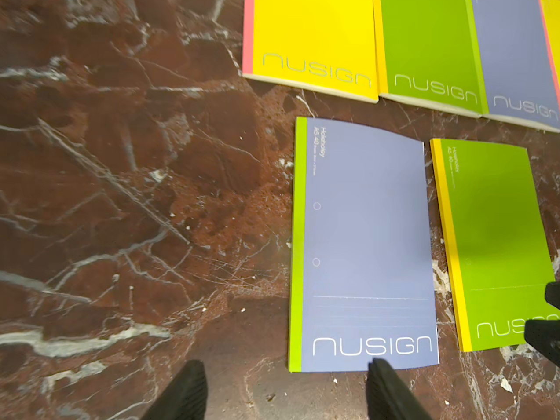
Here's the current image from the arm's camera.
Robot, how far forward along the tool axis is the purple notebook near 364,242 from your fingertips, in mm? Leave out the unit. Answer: 176
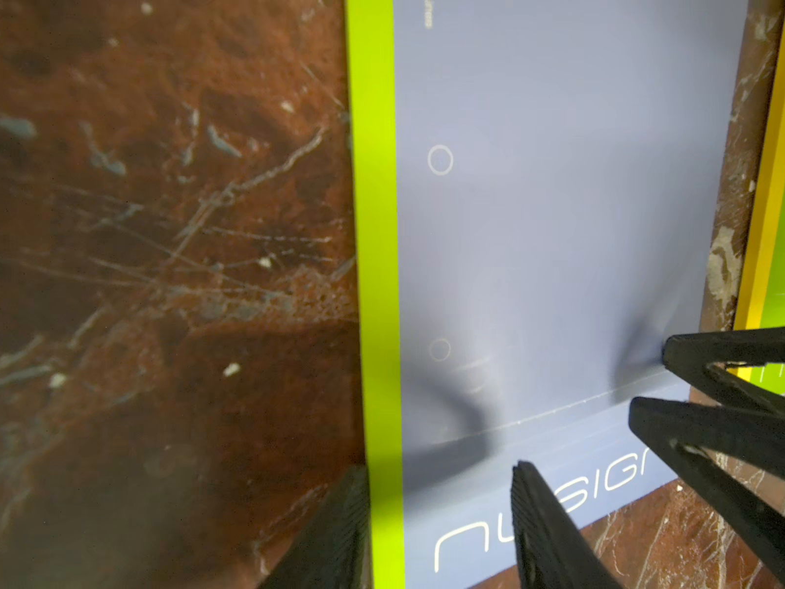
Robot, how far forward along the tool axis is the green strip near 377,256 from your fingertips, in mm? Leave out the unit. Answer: 19
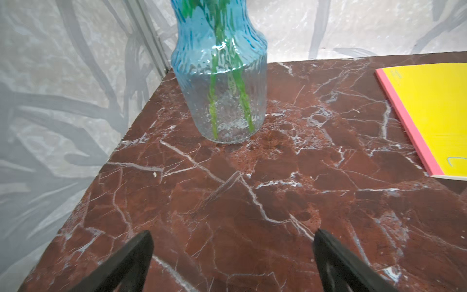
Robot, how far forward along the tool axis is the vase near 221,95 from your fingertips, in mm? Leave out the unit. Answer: 134
